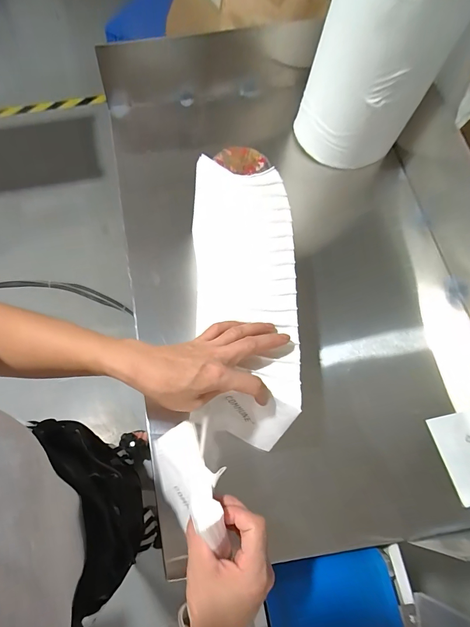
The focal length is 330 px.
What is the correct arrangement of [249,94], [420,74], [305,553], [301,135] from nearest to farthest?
1. [305,553]
2. [420,74]
3. [301,135]
4. [249,94]

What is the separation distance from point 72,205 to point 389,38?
1.512 m

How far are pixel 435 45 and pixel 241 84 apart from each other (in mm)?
347

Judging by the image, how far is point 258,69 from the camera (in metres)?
0.758

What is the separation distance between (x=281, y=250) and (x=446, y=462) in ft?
1.164

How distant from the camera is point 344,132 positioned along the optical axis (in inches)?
25.54

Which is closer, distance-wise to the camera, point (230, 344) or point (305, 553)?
point (230, 344)

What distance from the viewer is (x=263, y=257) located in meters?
0.426

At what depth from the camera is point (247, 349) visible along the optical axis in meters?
0.340

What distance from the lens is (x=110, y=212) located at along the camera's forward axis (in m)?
1.583

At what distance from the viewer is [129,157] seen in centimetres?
82.3

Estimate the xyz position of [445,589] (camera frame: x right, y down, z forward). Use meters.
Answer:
(0.794, 1.086, 1.231)

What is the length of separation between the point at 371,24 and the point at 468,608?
66.76 inches

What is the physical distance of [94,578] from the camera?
28.9cm

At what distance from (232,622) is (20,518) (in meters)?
0.188

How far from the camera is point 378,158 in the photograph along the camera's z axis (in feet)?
2.303

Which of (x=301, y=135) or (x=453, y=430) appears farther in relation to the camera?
(x=301, y=135)

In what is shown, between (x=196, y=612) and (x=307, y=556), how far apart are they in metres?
0.203

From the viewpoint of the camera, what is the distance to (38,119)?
2138 millimetres

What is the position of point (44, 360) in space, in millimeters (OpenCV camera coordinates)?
(-194, 51, 300)

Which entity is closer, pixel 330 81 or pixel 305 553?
pixel 305 553

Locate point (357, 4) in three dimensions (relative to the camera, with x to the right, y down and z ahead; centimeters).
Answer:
(13.8, -37.2, 54.0)

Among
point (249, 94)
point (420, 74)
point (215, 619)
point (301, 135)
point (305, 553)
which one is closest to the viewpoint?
point (215, 619)
